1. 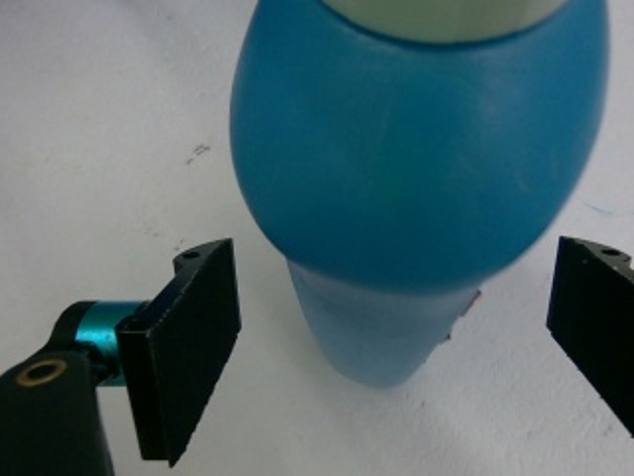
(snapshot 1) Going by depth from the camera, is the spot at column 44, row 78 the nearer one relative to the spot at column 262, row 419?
no

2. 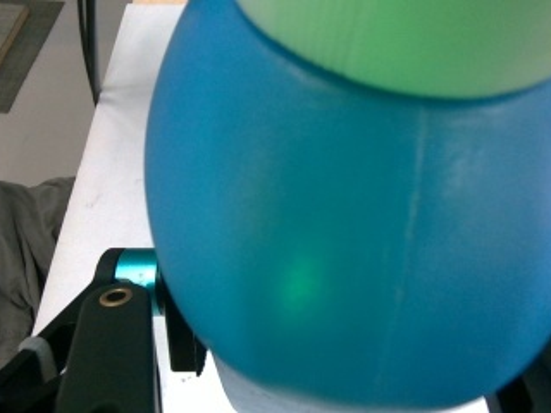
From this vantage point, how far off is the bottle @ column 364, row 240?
Looks like 2.1 inches.

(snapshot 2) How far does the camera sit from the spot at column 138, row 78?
The camera is 16.5 inches from the spot at column 138, row 78.

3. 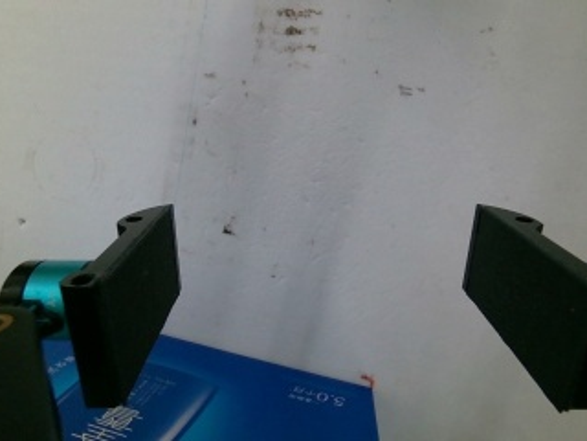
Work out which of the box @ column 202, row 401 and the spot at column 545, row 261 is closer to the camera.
The spot at column 545, row 261 is closer to the camera.

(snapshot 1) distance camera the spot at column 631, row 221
That's 8.3 inches.

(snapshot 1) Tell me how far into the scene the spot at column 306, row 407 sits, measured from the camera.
Around 7.6 inches.

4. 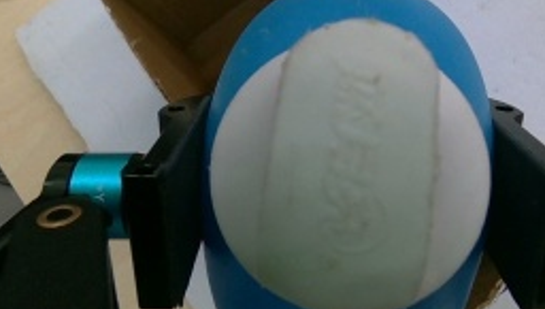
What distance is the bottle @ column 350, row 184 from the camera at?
Roughly 2.7 inches.

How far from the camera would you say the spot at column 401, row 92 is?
I'd say 2.7 inches.

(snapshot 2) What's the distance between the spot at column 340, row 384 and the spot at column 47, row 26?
Roughly 79.7 inches in a straight line.

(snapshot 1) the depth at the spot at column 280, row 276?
The spot at column 280, row 276 sits about 8.6 inches away.

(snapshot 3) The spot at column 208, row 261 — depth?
About 10.6 inches.

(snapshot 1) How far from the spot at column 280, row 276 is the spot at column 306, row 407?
Looks like 2.5 inches.

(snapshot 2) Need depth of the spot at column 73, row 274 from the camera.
It's about 12.1 inches away.

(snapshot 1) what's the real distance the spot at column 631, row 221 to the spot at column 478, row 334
I get 4.0 inches.

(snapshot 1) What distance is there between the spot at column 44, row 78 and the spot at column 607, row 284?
Best guess: 12.8 inches.

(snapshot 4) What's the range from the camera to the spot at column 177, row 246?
3.4 inches or so.

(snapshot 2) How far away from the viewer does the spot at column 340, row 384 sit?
Approximately 2.4 inches.

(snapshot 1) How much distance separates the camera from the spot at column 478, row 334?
7.8 inches from the camera.

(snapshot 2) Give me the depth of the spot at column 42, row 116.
Close to 53.7 inches.

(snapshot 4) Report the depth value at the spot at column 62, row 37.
Roughly 16.4 inches.

